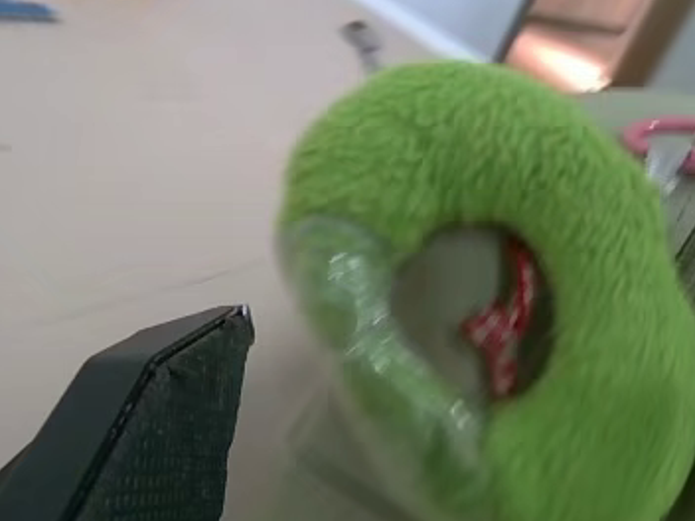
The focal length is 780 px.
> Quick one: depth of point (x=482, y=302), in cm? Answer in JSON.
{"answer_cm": 11.4}
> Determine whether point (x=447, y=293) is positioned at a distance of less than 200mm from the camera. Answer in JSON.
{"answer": true}
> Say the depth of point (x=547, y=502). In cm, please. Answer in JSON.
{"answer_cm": 9.9}
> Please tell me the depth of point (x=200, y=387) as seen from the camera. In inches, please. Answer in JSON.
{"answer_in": 3.6}
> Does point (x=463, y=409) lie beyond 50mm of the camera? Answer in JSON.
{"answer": true}
